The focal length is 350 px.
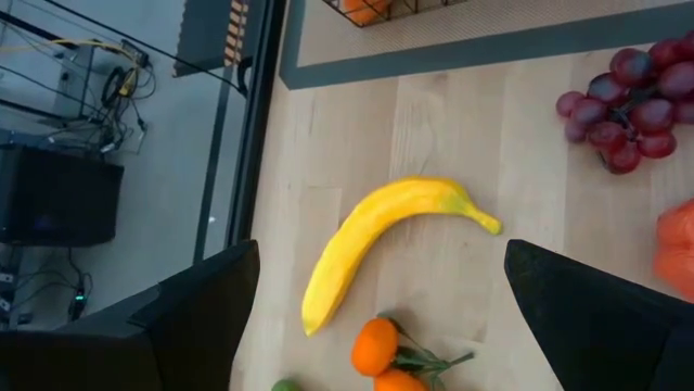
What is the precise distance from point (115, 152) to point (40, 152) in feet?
1.45

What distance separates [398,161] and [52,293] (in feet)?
9.35

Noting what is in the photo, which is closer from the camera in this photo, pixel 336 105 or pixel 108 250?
pixel 336 105

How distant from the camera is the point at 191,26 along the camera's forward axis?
2005mm

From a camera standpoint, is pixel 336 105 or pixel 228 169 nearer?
pixel 336 105

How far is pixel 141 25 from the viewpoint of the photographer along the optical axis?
2300 millimetres

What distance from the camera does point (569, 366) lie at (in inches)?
3.19

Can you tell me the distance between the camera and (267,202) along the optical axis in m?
0.39

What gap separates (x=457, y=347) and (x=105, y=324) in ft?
0.86

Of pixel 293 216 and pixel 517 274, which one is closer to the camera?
pixel 517 274

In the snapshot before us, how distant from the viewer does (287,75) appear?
401mm

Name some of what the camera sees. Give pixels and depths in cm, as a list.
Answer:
- yellow banana [375, 231]: 28.8 cm

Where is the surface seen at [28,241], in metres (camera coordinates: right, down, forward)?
(-1.642, 0.219, 1.776)

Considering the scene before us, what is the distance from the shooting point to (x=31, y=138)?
73.35 inches

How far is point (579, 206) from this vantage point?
24.4 centimetres

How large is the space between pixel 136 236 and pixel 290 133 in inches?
76.96

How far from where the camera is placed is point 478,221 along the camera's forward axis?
0.868 feet

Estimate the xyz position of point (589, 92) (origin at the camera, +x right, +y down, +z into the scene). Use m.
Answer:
(0.156, -0.069, 0.226)
